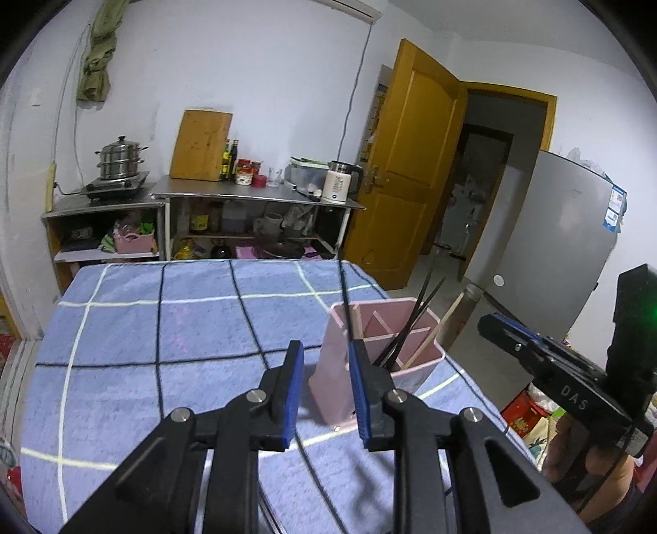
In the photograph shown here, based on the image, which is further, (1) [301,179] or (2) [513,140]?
(2) [513,140]

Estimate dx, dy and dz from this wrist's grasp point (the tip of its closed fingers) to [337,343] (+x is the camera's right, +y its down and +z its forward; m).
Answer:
(0.014, 0.032, 0.143)

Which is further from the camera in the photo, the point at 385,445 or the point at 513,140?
the point at 513,140

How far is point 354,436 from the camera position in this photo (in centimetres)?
28.4

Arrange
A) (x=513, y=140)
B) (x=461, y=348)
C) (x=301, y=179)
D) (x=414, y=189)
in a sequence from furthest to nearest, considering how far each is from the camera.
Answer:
1. (x=513, y=140)
2. (x=414, y=189)
3. (x=301, y=179)
4. (x=461, y=348)

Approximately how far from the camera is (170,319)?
37.7 centimetres

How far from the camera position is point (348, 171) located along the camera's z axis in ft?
4.325

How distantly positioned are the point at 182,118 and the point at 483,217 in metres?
3.092

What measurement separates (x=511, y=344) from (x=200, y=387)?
1.141 feet

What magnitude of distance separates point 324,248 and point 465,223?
3.025 meters

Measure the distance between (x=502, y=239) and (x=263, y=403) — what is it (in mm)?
3085

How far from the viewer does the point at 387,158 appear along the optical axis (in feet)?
4.769

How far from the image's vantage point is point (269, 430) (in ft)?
0.218

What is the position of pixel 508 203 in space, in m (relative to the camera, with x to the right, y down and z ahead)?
(2.060, -0.887, 2.188)

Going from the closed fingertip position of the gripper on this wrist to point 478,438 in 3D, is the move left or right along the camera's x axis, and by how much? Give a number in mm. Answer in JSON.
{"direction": "right", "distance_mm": 45}

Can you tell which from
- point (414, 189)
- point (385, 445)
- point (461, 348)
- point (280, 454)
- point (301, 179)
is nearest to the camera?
point (385, 445)

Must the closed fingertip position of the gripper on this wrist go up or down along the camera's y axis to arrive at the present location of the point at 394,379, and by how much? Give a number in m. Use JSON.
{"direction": "down", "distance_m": 0.075}

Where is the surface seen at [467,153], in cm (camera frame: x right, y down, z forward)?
(201.6, -181.5, 281.5)

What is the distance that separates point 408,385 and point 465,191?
387.9 cm

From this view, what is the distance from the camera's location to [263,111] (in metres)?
1.287

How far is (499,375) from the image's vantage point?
98.9 cm

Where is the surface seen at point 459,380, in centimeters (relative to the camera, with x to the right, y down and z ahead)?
(25.2, 18.3, 40.2)

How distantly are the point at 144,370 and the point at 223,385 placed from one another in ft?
0.398

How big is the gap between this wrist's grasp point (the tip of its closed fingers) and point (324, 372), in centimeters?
19.4

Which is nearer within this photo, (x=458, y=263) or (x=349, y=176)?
(x=349, y=176)

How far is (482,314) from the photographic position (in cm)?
107.1

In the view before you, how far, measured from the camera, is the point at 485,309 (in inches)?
41.69
